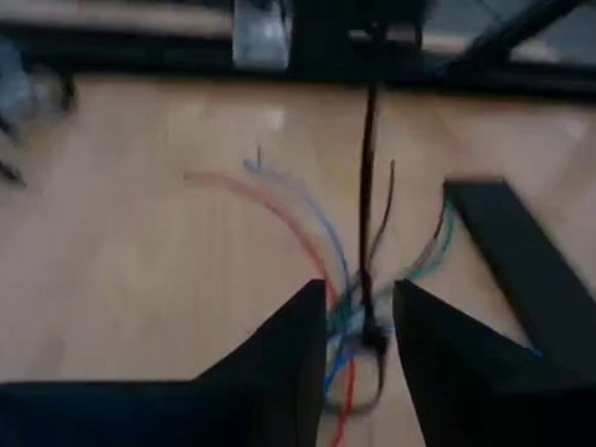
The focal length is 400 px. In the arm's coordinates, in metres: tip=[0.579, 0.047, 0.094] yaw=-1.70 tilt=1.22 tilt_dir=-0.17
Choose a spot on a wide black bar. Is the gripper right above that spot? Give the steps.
Wide black bar: pixel (574, 334)
Where the gripper would land: (328, 431)
Offset right in the picture: about 0.128 m
Offset up in the picture: about 0.052 m
Picture right, in the arm's axes = (cos(yaw), sin(yaw)) = (cos(-1.70), sin(-1.70)) = (-0.129, -0.992)
Picture up, in the arm's axes = (-sin(yaw), cos(yaw)) = (0.992, -0.129)
Move = offset right * picture right + offset up * picture up = 0.128 * (-0.129, -0.992) + 0.052 * (0.992, -0.129) = (0.035, -0.134) m
New position = tip + move = (0.579, 0.047) + (0.035, -0.134) = (0.614, -0.087) m
Distance to move = sqrt(0.035^2 + (-0.134)^2) = 0.138 m
Lined up (within 0.02 m)? 0.138 >= 0.02, so no
